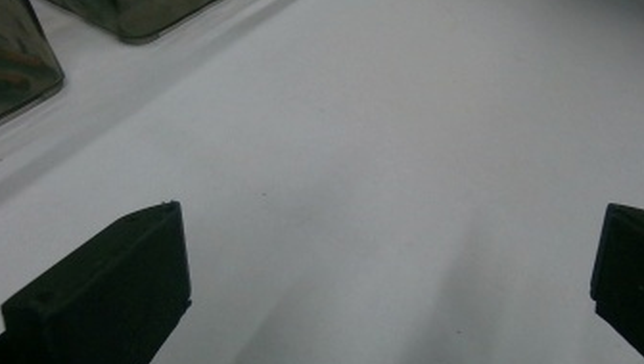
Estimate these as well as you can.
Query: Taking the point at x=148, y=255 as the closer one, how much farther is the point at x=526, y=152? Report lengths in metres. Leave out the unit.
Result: 0.107
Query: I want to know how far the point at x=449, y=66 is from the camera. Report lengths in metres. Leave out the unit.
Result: 0.216
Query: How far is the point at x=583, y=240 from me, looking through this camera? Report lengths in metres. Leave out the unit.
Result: 0.154
